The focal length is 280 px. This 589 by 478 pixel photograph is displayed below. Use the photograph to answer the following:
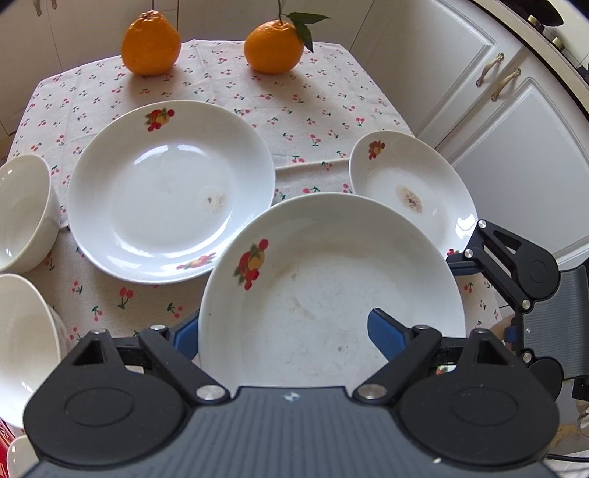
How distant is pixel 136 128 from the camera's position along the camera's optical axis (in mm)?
222

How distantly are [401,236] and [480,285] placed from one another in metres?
0.21

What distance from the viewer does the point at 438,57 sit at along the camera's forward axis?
0.65 m

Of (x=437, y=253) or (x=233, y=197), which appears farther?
(x=233, y=197)

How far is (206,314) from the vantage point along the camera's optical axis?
12.5 cm

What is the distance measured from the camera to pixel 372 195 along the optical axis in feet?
0.95

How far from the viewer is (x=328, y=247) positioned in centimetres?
17.8

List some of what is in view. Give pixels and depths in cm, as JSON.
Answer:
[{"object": "cherry-print tablecloth", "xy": [221, 92], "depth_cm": 29.8}, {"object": "white deep plate", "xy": [331, 294], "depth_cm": 17.1}, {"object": "stained smaller plate", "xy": [412, 191], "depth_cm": 30.5}]

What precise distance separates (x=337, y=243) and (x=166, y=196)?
0.16 m

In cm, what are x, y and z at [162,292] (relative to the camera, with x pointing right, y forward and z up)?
(-10.3, 20.0, -3.6)

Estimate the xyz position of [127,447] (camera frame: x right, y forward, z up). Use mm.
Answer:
(-33, 36, -40)

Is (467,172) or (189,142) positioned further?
(467,172)

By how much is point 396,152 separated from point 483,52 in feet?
2.09

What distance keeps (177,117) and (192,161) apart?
0.167 ft

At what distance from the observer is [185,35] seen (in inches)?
28.38

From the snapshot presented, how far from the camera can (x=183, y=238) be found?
22.0cm

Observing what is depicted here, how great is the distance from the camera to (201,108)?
0.785 ft

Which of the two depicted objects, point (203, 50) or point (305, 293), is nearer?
point (305, 293)
